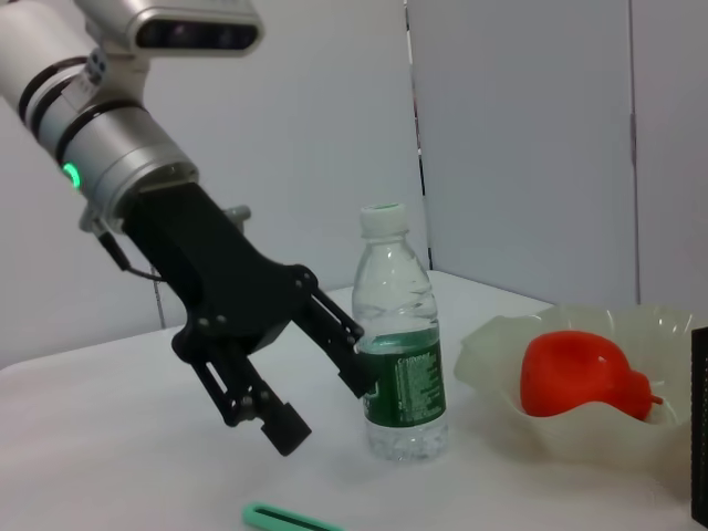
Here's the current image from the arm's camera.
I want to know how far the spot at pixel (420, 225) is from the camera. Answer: about 100.7 centimeters
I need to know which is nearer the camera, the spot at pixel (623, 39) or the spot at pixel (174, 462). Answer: the spot at pixel (174, 462)
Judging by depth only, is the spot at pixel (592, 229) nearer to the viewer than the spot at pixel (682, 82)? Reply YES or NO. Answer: NO
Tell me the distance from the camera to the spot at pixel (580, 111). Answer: about 67.0 centimeters
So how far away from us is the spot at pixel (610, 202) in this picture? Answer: about 66.2 centimeters
